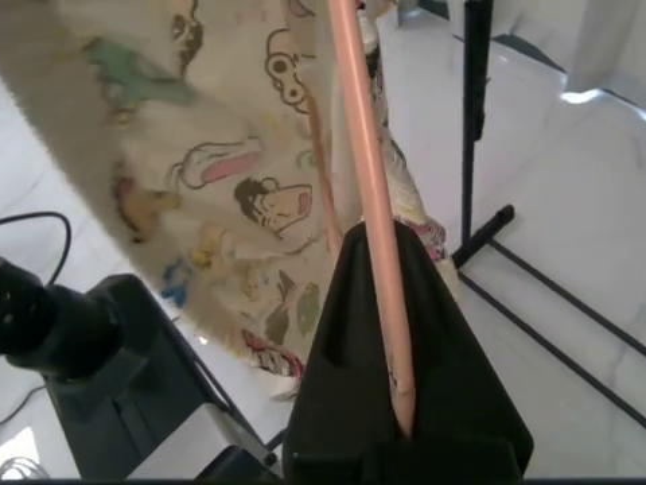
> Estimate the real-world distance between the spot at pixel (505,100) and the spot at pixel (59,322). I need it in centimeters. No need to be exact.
~152cm
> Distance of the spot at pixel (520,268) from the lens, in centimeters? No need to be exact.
~118cm
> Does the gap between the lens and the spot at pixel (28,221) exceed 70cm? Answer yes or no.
Yes
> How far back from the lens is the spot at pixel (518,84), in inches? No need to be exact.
~61in
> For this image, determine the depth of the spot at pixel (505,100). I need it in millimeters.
~1511mm
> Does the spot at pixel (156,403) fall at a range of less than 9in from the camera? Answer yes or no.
No
